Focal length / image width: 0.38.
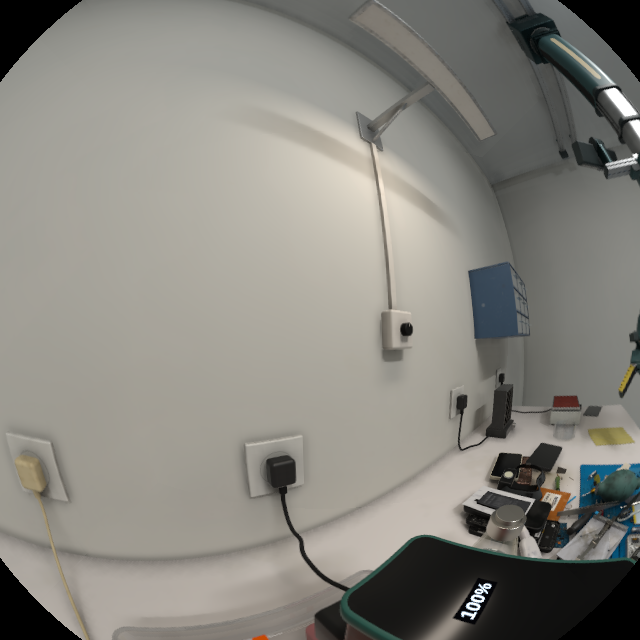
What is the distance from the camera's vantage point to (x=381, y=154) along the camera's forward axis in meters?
0.516

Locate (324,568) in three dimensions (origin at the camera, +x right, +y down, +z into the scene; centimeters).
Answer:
(0.6, 34.0, 20.2)

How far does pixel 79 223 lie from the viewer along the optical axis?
0.169 metres

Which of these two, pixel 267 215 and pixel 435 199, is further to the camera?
pixel 435 199

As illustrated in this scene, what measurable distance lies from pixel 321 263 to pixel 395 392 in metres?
0.276

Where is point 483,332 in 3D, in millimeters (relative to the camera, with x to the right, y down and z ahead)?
(542, 41, 669)

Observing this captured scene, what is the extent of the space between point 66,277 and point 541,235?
2.431 meters

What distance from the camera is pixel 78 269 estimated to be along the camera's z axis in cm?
17.2

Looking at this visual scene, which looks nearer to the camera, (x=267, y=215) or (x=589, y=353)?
(x=267, y=215)

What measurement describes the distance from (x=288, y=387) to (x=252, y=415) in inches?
2.44

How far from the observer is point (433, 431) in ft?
1.666

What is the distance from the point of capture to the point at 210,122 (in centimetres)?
27.1

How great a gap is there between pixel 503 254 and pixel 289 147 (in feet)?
5.068

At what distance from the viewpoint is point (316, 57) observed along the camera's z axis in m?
0.453

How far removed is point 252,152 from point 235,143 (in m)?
0.033

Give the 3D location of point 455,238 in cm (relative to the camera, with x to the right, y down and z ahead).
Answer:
(46.3, -27.9, 69.9)

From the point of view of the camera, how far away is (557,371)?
3.749 ft

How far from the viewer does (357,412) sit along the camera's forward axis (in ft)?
1.229

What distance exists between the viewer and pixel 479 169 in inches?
54.44

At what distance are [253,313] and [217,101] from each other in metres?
0.399

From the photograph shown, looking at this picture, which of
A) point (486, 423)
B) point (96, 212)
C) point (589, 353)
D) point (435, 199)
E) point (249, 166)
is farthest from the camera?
point (589, 353)

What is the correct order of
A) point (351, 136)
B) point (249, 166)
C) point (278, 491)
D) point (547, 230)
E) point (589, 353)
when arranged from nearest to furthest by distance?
point (278, 491)
point (249, 166)
point (351, 136)
point (589, 353)
point (547, 230)

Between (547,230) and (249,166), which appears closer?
(249,166)
